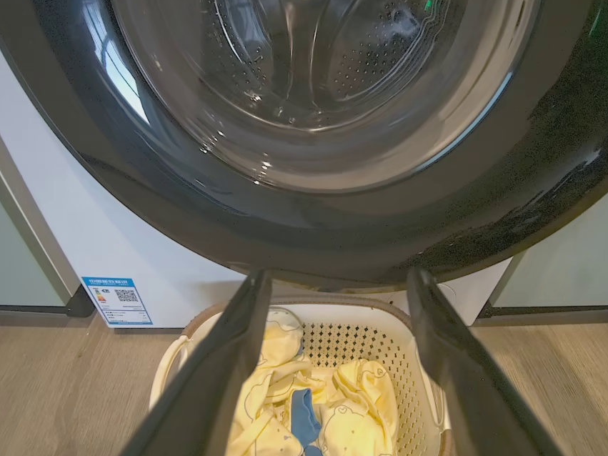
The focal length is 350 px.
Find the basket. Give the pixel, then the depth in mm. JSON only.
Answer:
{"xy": [356, 338], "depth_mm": 486}

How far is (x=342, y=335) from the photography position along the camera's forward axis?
487mm

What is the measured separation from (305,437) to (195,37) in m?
0.427

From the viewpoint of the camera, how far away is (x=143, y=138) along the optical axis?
0.329 metres

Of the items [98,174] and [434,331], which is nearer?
[434,331]

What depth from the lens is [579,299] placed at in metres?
0.520

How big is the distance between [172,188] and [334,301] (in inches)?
9.52

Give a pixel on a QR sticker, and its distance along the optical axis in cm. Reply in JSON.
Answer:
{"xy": [116, 300], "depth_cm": 52.1}

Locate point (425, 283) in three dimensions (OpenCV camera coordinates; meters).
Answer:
(0.032, 0.015, 0.088)

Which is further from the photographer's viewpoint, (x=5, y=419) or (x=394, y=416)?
(x=5, y=419)

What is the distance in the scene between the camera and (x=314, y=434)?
0.402 meters

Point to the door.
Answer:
(342, 239)

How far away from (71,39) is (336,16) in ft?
0.687

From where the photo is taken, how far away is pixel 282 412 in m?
0.427

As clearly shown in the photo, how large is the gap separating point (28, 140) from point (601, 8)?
497 millimetres

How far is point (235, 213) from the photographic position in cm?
35.8

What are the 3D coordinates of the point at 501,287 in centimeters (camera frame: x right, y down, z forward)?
(29.7, 9.1, 49.6)

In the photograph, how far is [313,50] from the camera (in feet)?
1.015

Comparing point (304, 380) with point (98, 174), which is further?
point (304, 380)

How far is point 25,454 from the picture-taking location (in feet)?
1.515
